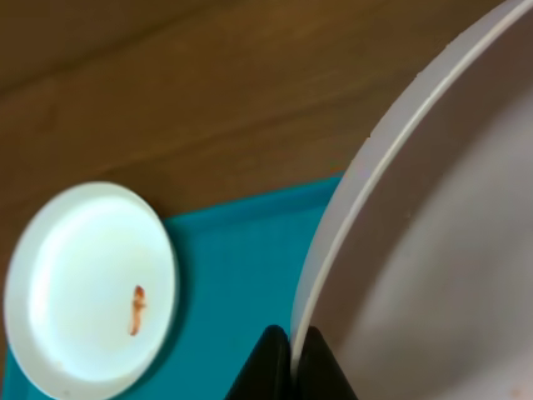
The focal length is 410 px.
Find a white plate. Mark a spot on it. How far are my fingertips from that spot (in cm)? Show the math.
Where the fingertips would meet: pixel (288, 347), depth ~ 9.5 cm
White plate: pixel (94, 264), depth ~ 38.0 cm
Forward = object depth - fingertip depth = 38.0 - 9.5 = 28.5 cm
Right of the fingertips ~ -18.5 cm
Down from the fingertips ~ 2.3 cm
Total distance = sqrt(forward**2 + right**2 + down**2) = sqrt(28.5**2 + (-18.5)**2 + 2.3**2) = 34.1 cm
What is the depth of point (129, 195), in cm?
36.2
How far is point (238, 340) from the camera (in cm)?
31.9
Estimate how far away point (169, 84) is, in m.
0.431
